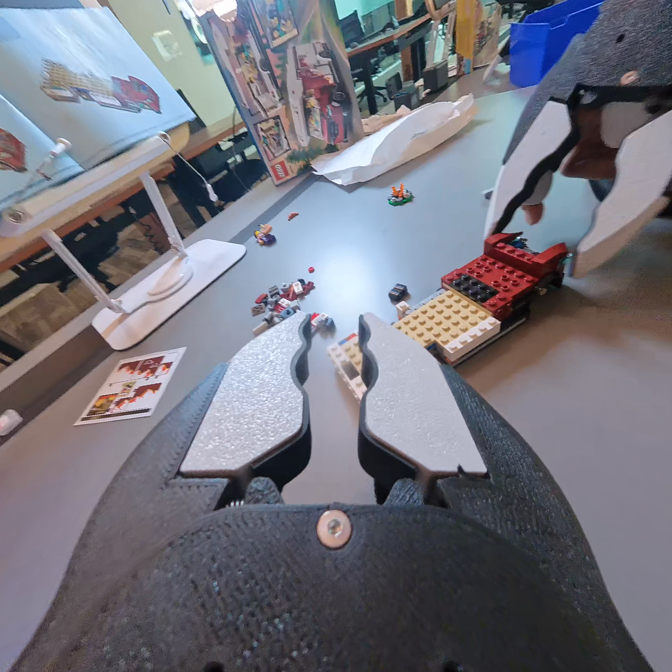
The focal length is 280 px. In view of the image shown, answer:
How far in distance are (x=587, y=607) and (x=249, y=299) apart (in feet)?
1.12

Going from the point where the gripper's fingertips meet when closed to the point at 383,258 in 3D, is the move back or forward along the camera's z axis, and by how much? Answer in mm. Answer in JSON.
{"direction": "forward", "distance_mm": 167}

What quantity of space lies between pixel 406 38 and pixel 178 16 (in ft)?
9.29

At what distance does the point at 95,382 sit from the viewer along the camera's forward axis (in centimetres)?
32.7

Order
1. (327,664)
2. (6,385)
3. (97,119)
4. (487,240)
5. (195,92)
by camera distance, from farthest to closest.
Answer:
(195,92), (6,385), (97,119), (487,240), (327,664)

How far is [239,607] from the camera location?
4.1cm

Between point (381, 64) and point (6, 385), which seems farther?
point (381, 64)

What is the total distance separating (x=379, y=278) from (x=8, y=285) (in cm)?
176.6

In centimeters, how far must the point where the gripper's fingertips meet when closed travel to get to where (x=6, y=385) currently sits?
52.3

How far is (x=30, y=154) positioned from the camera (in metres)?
0.26

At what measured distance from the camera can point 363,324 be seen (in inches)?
4.69

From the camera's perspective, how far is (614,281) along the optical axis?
20.2cm

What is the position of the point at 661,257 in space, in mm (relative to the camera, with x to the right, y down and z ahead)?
(234, -56, 203)

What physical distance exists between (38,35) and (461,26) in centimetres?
104.0

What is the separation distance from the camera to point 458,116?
458 mm

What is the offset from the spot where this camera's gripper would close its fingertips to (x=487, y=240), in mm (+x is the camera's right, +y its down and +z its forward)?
(117, -65, 73)

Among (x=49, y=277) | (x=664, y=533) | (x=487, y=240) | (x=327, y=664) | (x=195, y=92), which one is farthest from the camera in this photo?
(x=195, y=92)

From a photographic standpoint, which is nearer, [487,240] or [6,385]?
[487,240]

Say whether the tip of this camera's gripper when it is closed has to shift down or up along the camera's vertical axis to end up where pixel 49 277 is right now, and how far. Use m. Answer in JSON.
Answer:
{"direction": "up", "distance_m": 0.289}

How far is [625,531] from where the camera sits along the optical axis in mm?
122

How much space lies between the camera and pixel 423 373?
3.59 inches

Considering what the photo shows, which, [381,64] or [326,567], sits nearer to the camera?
[326,567]

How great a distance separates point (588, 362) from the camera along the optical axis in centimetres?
17.2

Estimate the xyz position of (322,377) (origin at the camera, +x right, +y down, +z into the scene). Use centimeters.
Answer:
(-1.1, 3.4, 22.9)

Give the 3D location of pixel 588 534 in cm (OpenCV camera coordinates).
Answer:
(11.2, 8.8, 12.5)

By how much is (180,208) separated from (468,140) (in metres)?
3.57

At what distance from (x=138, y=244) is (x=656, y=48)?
4056mm
